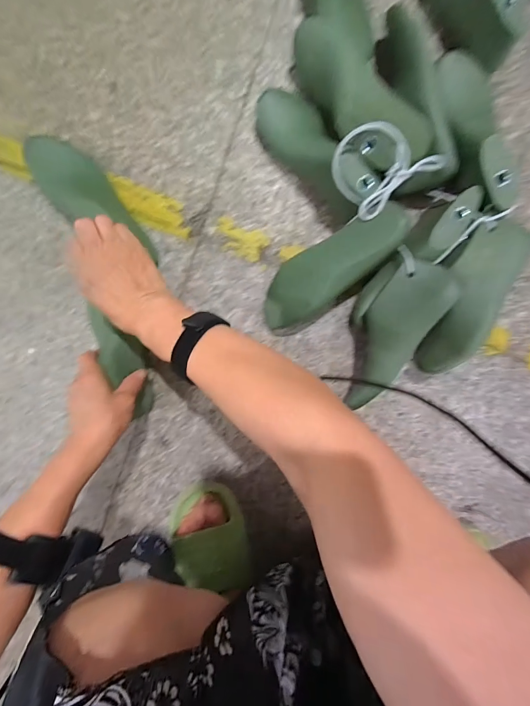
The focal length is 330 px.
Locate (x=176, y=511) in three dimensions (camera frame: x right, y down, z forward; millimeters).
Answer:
(-128, 230, 480)

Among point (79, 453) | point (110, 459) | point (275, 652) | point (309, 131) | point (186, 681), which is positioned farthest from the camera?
point (110, 459)

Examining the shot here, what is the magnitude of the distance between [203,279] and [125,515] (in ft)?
1.198

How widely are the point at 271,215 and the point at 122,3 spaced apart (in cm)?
31.4

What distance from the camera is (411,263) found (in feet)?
1.236

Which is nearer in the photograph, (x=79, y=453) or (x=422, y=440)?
(x=79, y=453)

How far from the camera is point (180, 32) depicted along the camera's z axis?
0.413 m

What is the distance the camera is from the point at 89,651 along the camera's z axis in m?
0.166

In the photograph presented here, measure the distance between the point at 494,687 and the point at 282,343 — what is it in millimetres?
372

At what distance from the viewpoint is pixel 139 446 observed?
1.569ft

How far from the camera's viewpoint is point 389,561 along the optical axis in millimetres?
152

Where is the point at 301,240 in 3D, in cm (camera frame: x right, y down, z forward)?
(4.9, -15.2, 44.4)

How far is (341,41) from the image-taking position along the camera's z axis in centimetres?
36.1

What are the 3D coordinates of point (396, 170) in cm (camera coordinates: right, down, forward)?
(13.9, -19.2, 34.7)

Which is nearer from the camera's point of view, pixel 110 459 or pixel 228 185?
pixel 228 185

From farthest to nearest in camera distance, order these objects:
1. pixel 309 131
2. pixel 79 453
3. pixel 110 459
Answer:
pixel 110 459 > pixel 309 131 > pixel 79 453

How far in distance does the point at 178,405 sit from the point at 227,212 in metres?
0.274

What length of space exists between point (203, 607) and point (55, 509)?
17.5 centimetres

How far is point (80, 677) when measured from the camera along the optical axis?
0.154 m

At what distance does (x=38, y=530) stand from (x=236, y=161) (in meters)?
0.459

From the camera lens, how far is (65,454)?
12.49 inches

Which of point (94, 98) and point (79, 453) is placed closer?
point (79, 453)

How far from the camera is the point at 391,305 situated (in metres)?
0.390
